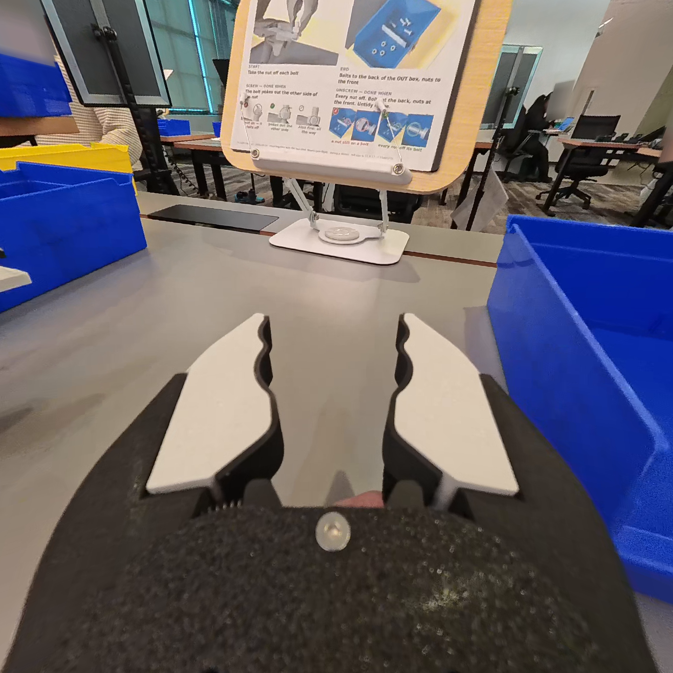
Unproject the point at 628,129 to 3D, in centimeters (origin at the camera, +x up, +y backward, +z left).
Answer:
(352.5, -480.1, -496.8)

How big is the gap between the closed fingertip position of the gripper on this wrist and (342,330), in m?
0.159

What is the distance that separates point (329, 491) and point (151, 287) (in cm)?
33.1

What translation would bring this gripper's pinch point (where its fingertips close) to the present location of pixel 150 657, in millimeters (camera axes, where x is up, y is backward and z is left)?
(-52, 106, 24)

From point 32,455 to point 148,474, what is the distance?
20.2 cm

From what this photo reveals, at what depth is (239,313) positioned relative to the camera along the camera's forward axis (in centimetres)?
31.8

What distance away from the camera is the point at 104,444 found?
19.1cm

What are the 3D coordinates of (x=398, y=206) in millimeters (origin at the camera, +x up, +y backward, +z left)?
(788, -1717, -374)

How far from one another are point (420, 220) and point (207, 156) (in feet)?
7.065

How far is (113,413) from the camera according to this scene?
20.9cm

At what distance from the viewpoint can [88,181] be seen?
41.0 centimetres

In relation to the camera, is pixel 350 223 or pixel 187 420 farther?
pixel 350 223

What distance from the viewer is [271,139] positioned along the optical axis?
1.260 ft

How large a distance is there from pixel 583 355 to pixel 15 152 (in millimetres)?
894

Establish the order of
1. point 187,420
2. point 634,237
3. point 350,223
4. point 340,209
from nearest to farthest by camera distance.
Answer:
point 187,420 → point 634,237 → point 350,223 → point 340,209

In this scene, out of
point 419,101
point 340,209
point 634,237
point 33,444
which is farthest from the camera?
point 340,209

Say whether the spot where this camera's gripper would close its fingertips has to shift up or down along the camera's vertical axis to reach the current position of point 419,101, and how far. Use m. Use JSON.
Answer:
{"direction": "up", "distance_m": 0.268}

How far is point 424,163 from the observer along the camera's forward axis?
338mm

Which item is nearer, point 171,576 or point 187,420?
point 171,576

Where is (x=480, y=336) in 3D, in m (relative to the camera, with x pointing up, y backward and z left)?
(0.000, -0.301, -0.153)

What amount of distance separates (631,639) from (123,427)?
253 mm

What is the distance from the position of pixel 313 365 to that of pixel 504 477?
8.08 inches

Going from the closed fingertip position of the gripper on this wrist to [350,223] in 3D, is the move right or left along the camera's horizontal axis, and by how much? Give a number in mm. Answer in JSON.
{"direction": "right", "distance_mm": 28}

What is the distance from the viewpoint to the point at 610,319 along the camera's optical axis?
322 millimetres

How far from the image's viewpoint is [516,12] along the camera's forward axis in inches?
170.72

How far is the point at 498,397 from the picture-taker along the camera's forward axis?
8.2 centimetres
